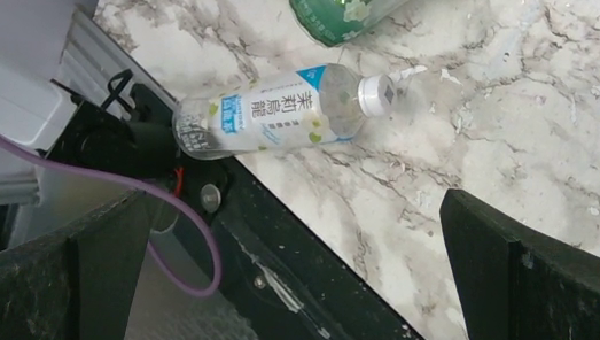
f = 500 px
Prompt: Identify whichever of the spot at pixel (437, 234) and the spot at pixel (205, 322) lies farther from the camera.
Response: Probably the spot at pixel (205, 322).

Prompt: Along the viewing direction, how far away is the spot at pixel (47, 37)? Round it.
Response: About 70 centimeters.

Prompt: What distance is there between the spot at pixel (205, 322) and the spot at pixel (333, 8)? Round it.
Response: Somewhere around 36 centimeters.

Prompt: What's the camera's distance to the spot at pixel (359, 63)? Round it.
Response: It's about 40 centimeters away.

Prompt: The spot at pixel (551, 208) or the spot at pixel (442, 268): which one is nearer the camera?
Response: The spot at pixel (551, 208) is nearer the lens.

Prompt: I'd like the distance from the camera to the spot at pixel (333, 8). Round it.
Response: The camera is 35 centimeters from the spot at pixel (333, 8).

